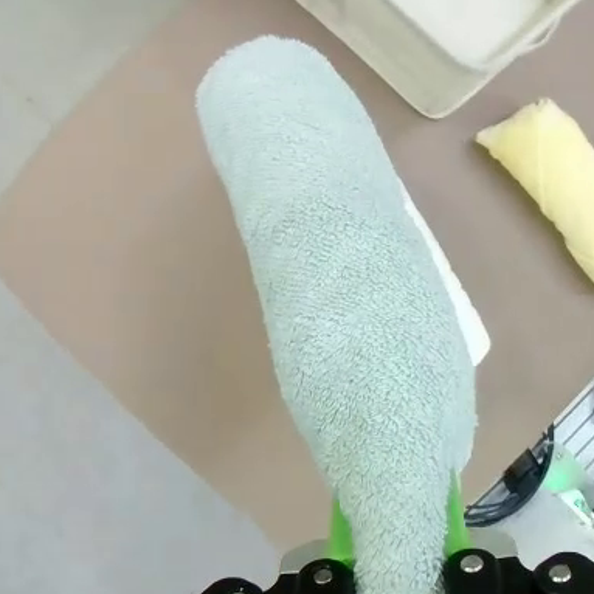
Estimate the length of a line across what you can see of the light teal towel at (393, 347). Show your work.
Actual size ≈ 4.9 cm
Edge pixels: (280, 381), (458, 328)
Apparent size = √((458 − 280)² + (381 − 328)²) = 186 px
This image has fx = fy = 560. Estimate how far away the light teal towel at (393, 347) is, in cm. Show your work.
Distance from the camera = focal length × actual size ÷ apparent size = 560 × 4.9 ÷ 186 = 14.8 cm
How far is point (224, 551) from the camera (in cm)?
148.3
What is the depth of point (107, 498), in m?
1.437
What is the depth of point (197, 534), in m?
1.473
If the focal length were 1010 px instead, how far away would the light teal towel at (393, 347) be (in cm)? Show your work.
Distance from the camera = focal length × actual size ÷ apparent size = 1010 × 4.9 ÷ 186 = 26.6 cm
